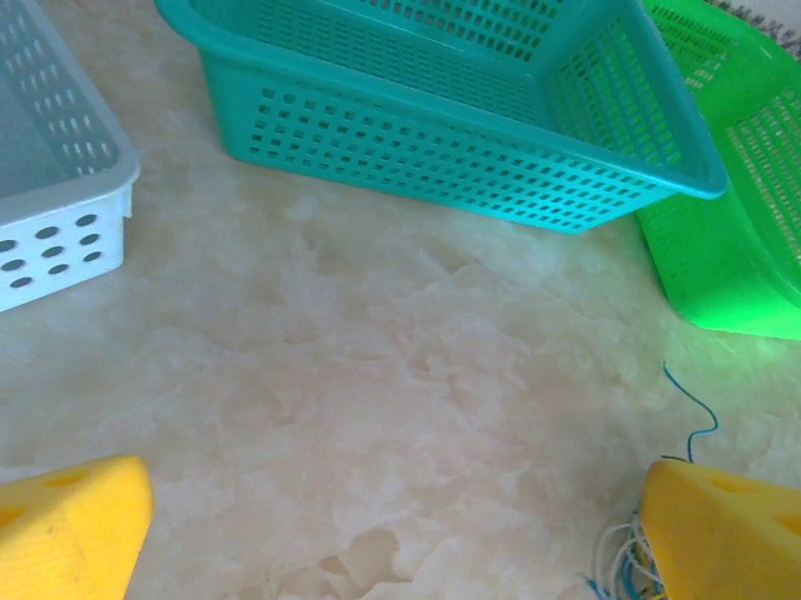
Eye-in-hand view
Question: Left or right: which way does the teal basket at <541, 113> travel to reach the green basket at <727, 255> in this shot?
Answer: Right.

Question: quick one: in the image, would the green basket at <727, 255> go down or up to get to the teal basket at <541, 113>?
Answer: Up.

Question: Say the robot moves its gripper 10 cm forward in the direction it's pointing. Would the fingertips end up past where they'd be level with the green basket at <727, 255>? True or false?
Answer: False.

